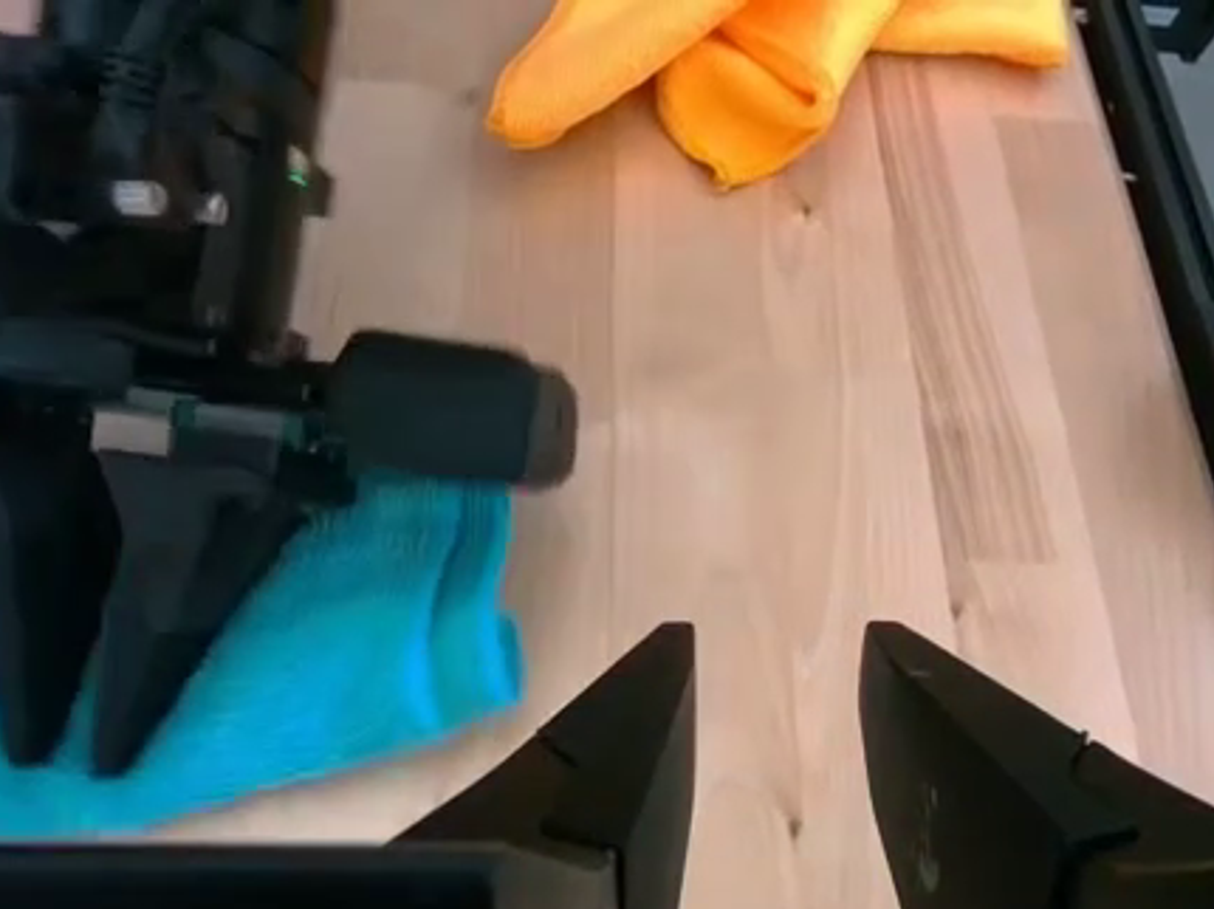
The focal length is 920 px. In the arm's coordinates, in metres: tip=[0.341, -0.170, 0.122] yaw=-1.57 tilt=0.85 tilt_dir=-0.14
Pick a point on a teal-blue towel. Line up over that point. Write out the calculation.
Teal-blue towel: at (362, 661)
Where the gripper would land: (661, 841)
Offset right in the image ≈ -0.075 m
Offset up in the image ≈ 0.040 m
Image right, in the arm's axes = (cos(yaw), sin(yaw)) = (cos(-1.57), sin(-1.57)) = (0.001, -1.000)
Image up, in the arm's axes = (-sin(yaw), cos(yaw)) = (1.000, 0.001)
Move = offset right * image right + offset up * image up = -0.075 * (0.001, -1.000) + 0.040 * (1.000, 0.001) = (0.040, 0.075) m
Goal = tip + move = (0.341, -0.170) + (0.040, 0.075) = (0.381, -0.095) m
Distance to move = sqrt(0.040^2 + 0.075^2) = 0.085 m
Lined up before the move (within 0.02 m)? 0.085 >= 0.02, so no
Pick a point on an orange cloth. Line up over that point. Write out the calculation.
Orange cloth: at (758, 57)
Where the gripper would land: (661, 841)
Offset right in the image ≈ 0.025 m
Offset up in the image ≈ 0.242 m
Image right, in the arm's axes = (cos(yaw), sin(yaw)) = (cos(-1.57), sin(-1.57)) = (0.001, -1.000)
Image up, in the arm's axes = (-sin(yaw), cos(yaw)) = (1.000, 0.001)
Move = offset right * image right + offset up * image up = 0.025 * (0.001, -1.000) + 0.242 * (1.000, 0.001) = (0.242, -0.025) m
Goal = tip + move = (0.341, -0.170) + (0.242, -0.025) = (0.583, -0.195) m
Distance to move = sqrt(0.242^2 + (-0.025)^2) = 0.243 m
Lined up before the move (within 0.02 m)? 0.243 >= 0.02, so no
